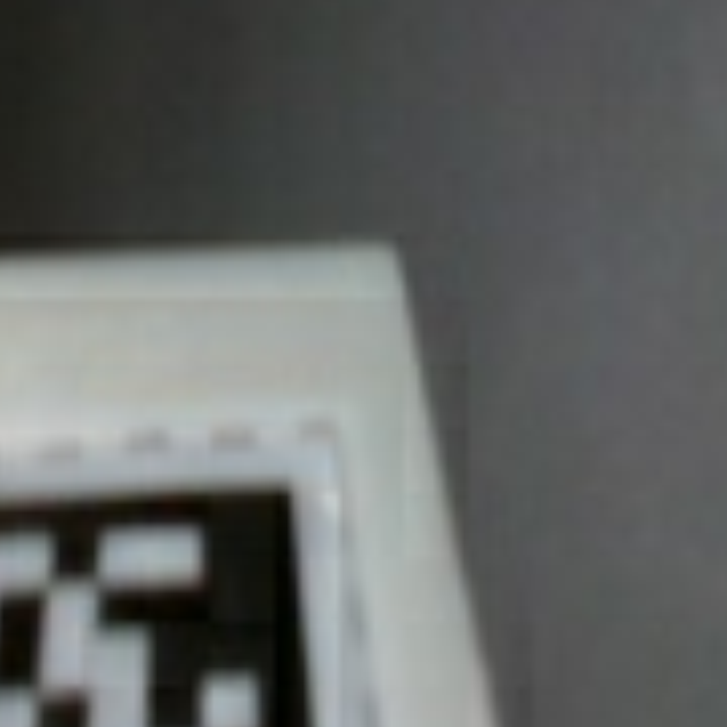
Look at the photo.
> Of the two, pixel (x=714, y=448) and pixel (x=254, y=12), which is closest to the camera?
Pixel (x=254, y=12)
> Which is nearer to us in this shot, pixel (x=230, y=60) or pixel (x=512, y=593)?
Pixel (x=230, y=60)
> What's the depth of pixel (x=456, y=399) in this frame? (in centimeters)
14.1cm
